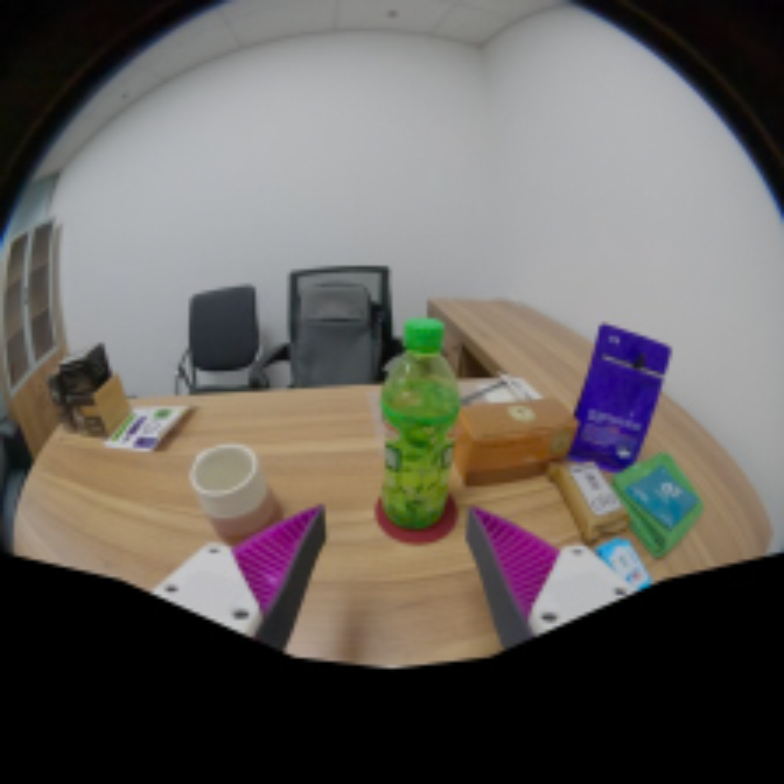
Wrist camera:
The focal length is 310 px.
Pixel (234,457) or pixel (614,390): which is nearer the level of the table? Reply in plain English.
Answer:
It's pixel (234,457).
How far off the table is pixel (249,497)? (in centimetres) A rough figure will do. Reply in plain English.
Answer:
It's 6 cm up.
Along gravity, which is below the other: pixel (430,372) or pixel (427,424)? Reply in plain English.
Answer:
Pixel (427,424) is lower.
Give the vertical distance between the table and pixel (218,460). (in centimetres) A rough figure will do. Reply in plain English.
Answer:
It's 7 cm up.
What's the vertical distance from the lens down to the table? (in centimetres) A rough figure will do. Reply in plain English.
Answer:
It's 26 cm up.
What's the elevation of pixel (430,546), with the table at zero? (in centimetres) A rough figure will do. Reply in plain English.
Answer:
It's 0 cm up.
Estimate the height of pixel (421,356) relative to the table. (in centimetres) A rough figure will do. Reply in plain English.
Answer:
Its height is 18 cm.
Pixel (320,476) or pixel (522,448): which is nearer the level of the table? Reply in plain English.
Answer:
It's pixel (320,476).
